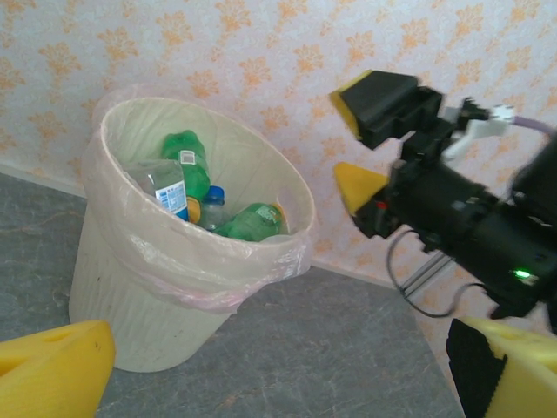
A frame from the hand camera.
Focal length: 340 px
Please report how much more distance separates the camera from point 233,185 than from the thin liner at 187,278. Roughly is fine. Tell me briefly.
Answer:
About 23 centimetres.
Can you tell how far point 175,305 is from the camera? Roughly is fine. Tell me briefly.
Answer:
Maybe 35 centimetres.
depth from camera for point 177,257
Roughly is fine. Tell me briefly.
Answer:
Around 31 centimetres.
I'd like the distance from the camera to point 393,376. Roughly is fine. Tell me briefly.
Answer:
Somewhere near 72 centimetres.
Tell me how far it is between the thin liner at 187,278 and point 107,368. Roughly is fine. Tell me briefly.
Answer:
roughly 23 centimetres
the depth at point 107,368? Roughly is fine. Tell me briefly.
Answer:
Depth: 9 centimetres.
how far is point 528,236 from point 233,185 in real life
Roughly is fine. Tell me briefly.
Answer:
40 centimetres or so.
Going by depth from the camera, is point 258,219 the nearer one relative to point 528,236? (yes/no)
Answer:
no
